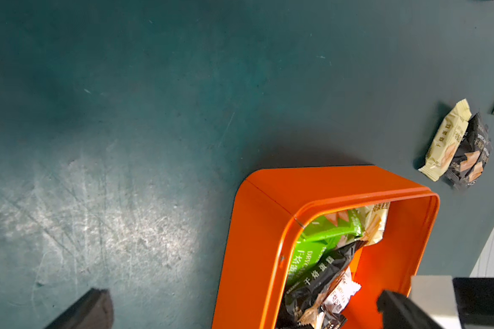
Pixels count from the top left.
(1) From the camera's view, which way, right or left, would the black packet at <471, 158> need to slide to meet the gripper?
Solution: left
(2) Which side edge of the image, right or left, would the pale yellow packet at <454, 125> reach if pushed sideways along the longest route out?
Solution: left
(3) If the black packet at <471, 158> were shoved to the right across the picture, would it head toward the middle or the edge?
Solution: the edge
